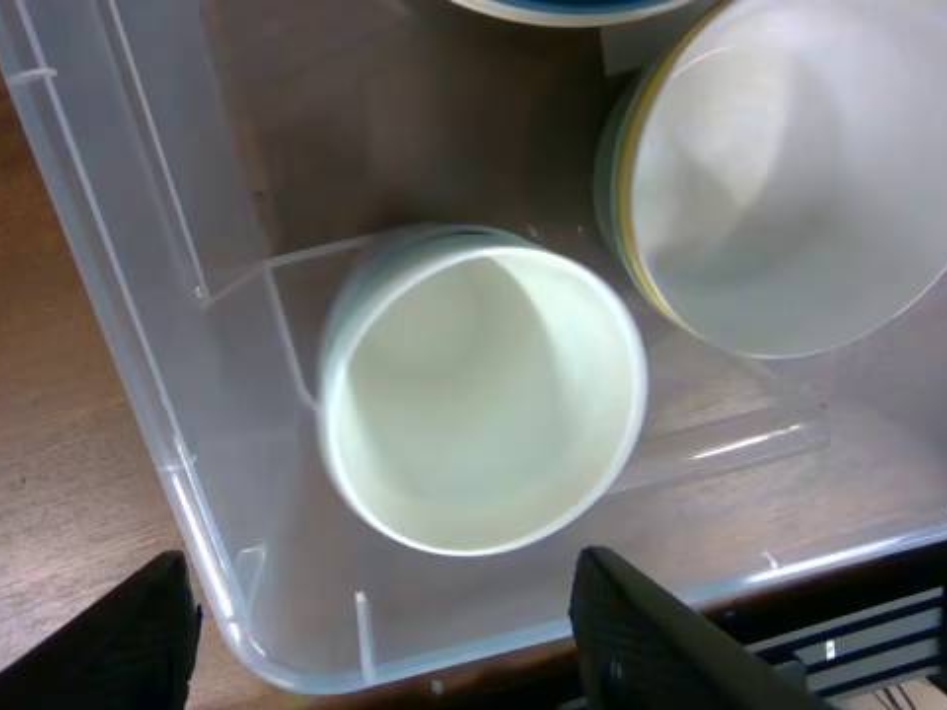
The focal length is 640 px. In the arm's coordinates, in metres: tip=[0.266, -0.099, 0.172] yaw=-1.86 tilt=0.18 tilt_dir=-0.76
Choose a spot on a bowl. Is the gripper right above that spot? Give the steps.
Bowl: at (798, 164)
Going straight down, the gripper lands at: (354, 309)
Offset right in the picture ≈ 0.175 m
Offset up in the picture ≈ 0.060 m
Picture right, in the arm's axes = (cos(yaw), sin(yaw)) = (cos(-1.86), sin(-1.86)) = (-0.285, -0.958)
Picture up, in the arm's axes = (-sin(yaw), cos(yaw)) = (0.958, -0.285)
Move = offset right × picture right + offset up × picture up = 0.175 × (-0.285, -0.958) + 0.060 × (0.958, -0.285) = (0.008, -0.185) m
Target = tip + move = (0.266, -0.099) + (0.008, -0.185) = (0.274, -0.284) m
Distance to move = √(0.008² + (-0.185)²) = 0.185 m
Lined up (within 0.02 m)? 0.185 ≥ 0.02, so no
